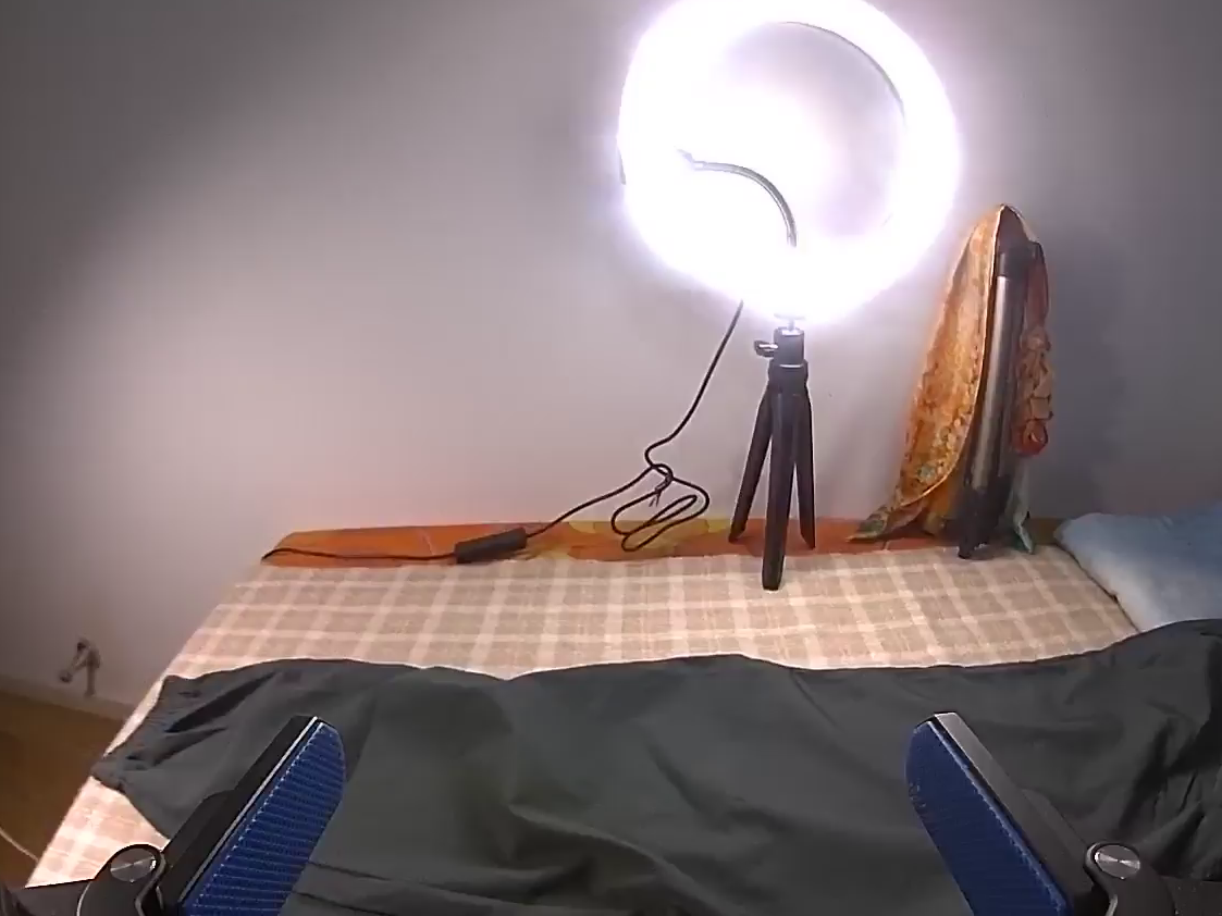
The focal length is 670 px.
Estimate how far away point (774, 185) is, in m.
0.442
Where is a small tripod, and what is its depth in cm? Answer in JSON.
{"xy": [787, 418], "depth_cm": 51.2}
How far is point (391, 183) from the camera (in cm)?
49.7
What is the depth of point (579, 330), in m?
0.558
